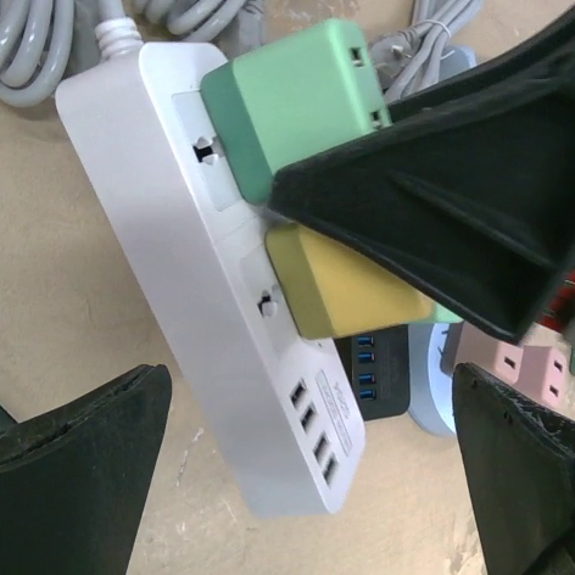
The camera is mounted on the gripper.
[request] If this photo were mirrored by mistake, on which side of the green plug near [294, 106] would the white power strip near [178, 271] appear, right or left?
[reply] right
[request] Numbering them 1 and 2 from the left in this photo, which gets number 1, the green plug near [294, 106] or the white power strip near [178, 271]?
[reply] the white power strip
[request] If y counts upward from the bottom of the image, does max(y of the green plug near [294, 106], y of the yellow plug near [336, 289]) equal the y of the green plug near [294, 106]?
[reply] yes
